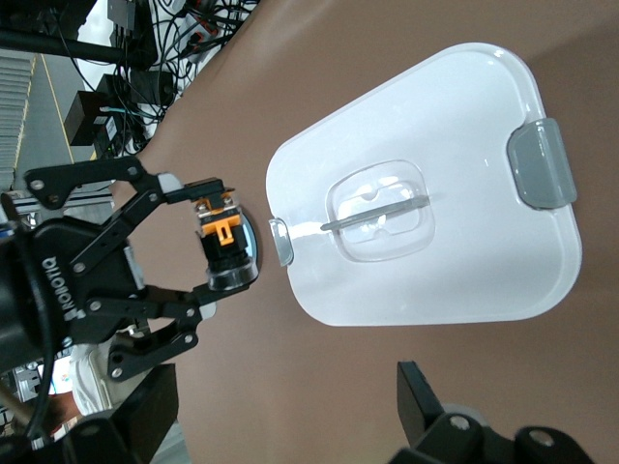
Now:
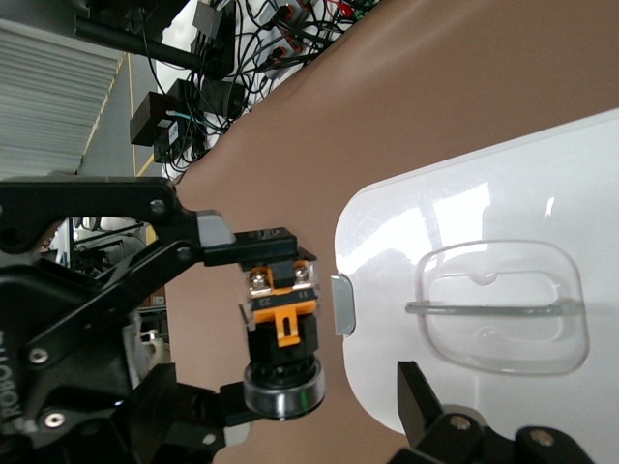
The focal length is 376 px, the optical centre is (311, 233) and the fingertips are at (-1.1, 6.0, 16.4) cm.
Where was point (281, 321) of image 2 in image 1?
[220, 229]
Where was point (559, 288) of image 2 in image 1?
[414, 190]
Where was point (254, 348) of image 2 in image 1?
[208, 251]
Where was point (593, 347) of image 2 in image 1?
[437, 224]
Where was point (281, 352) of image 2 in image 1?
[224, 249]
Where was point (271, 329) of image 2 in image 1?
[215, 235]
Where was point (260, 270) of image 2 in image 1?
[202, 201]
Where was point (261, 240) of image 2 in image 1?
[200, 184]
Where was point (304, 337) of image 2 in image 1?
[236, 238]
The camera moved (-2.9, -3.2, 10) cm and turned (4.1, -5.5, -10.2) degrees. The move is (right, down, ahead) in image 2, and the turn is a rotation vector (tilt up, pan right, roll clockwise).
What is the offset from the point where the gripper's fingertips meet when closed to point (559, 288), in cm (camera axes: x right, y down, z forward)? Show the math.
In image 1: (414, 190)
Lens distortion: small
With the camera's turn undone = (414, 190) rotated by (-4.1, 5.5, 10.2) degrees = (457, 239)
Disparity in x = 457 - 559 = -102 px
Pixels from centre = 457 - 311 = 146 px
Depth = (focal length * move right - pixels from centre * move ahead) / disparity = (376 * (-2.9) - 146 * 10) / (-102) = (-1090.4 - 1460) / (-102) = -2550.4 / (-102) = 25.0 cm
Right of the camera: about 16.7 cm
Down from the camera: about 3.7 cm
From the fingertips = (right, down, depth) - fingertips = (16.7, 3.7, 25.0) - (-1.1, 6.0, 16.4) = (17.8, -2.3, 8.6) cm
If I closed now, would that point be between the fingertips? no
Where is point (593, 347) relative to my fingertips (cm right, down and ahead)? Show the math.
In image 1: (437, 224)
Lens distortion: small
With the camera's turn undone = (437, 224) rotated by (-4.1, 5.5, 10.2) degrees = (476, 278)
Disparity in x = 476 - 593 = -117 px
Pixels from centre = 476 - 311 = 165 px
Depth = (focal length * move right - pixels from centre * move ahead) / disparity = (376 * (-2.9) - 165 * 10) / (-117) = (-1090.4 - 1650) / (-117) = -2740.4 / (-117) = 23.4 cm
Right of the camera: about 17.8 cm
Down from the camera: about 7.2 cm
From the fingertips = (right, down, depth) - fingertips = (17.8, 7.2, 23.4) - (-1.1, 6.0, 16.4) = (18.9, 1.2, 7.0) cm
If I closed now, would that point be between the fingertips? no
